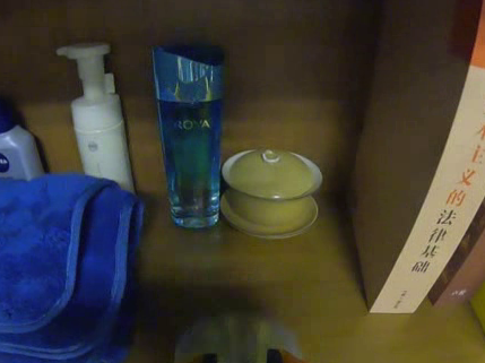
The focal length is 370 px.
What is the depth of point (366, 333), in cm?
24.6
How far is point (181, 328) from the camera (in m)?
0.249
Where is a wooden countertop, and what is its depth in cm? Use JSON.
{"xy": [409, 357], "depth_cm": 22.6}
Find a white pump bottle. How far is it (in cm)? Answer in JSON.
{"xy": [99, 120], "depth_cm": 28.0}
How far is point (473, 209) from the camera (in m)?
0.187
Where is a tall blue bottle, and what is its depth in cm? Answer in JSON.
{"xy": [189, 137], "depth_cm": 27.4}
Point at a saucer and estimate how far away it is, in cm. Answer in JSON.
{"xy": [273, 232], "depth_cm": 31.7}
